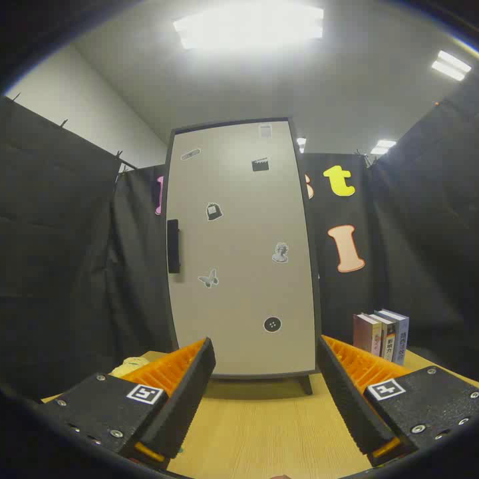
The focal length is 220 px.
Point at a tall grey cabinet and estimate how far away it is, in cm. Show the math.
Pixel: (241, 253)
Endpoints: (167, 267), (314, 254)
Size in pixels = √((314 - 167)² + (267 - 254)²) = 148 px
Real size ≈ 33.3 cm
Distance = focal length · real size / size in pixels = 220 · 33.3 / 148 = 49.5 cm
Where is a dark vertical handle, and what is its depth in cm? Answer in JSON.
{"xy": [173, 246], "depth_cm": 45.8}
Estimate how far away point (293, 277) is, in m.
0.460
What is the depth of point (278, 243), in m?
0.473
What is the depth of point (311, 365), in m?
0.410
